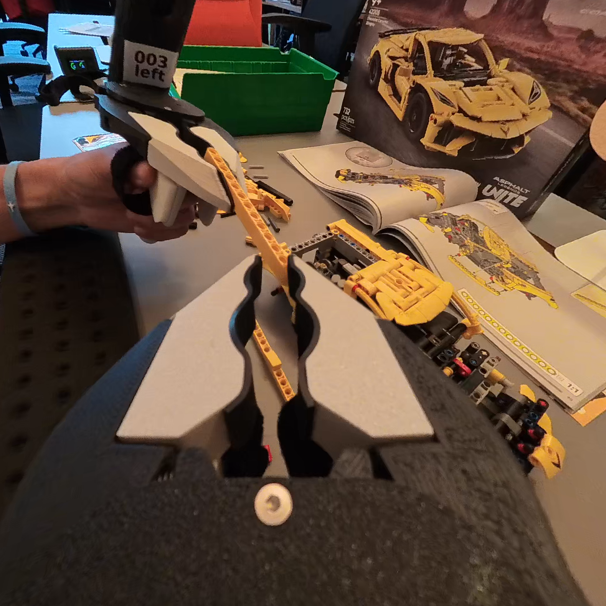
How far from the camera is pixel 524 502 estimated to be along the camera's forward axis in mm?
58

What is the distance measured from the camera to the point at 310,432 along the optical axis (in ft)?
0.249

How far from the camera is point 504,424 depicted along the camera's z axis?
22.3 centimetres

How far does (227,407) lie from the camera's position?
69 mm

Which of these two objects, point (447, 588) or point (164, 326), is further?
point (164, 326)

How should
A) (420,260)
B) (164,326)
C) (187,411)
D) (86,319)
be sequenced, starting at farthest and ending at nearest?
(420,260) > (86,319) > (164,326) > (187,411)

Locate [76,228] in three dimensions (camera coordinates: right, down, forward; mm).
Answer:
(-237, -78, 301)

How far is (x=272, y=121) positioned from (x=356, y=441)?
2.058 ft

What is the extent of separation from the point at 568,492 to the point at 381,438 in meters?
0.250

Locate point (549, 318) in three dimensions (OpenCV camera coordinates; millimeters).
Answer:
(251, 15, 340)

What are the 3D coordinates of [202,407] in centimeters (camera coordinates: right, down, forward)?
(-2.3, 2.3, 6.9)

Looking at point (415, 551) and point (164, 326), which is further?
point (164, 326)

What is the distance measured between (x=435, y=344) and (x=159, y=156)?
0.226 meters

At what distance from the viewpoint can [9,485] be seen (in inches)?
6.26

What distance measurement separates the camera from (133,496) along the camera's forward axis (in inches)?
1.96

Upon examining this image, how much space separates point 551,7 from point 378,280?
16.05 inches

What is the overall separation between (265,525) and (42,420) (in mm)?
208

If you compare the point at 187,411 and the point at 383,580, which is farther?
the point at 187,411

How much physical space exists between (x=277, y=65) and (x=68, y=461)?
2.726ft

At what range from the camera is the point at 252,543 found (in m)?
0.046

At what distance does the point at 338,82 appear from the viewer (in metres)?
0.903

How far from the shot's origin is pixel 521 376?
288 millimetres

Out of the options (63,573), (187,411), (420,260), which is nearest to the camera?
(63,573)
